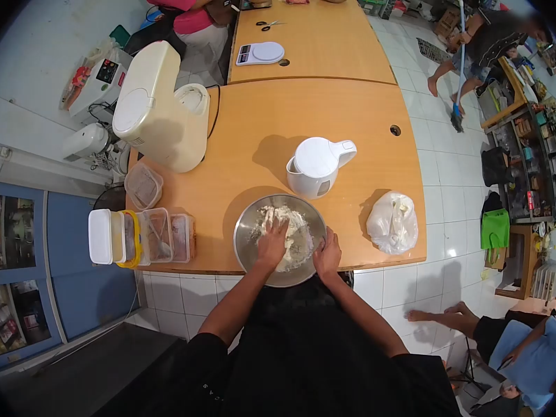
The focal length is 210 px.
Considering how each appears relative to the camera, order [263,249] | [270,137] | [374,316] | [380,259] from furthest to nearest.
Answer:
[270,137], [380,259], [263,249], [374,316]

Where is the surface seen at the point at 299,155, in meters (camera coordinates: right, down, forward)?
(0.052, -0.128, 0.500)

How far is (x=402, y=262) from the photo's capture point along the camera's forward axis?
2.141 feet

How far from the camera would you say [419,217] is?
65.2 centimetres

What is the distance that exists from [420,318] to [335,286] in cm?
134.4

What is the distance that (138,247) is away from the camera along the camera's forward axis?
57.5 centimetres

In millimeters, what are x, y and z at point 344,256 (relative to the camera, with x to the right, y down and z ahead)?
(222, 160, 680)

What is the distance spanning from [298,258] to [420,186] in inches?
20.67

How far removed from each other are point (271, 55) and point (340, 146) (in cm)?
56.9

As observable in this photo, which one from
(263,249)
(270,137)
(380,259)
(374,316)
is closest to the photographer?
(374,316)

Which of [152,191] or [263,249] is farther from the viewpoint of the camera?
[152,191]

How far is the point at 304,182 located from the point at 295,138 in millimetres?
176

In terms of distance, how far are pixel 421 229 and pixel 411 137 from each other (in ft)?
1.18

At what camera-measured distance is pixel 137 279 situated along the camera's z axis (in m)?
1.35

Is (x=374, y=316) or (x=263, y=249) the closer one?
(x=374, y=316)

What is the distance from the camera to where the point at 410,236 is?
62.0 centimetres

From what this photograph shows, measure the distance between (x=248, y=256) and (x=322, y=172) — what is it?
0.33 meters

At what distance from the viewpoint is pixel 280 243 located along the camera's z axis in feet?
1.98

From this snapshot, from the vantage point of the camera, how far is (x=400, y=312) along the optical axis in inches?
48.74

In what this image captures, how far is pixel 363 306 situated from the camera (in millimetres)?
410

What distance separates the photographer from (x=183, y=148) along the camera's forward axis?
1.947 ft

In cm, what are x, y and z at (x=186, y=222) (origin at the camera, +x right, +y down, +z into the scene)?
(-29.3, 4.2, 63.7)
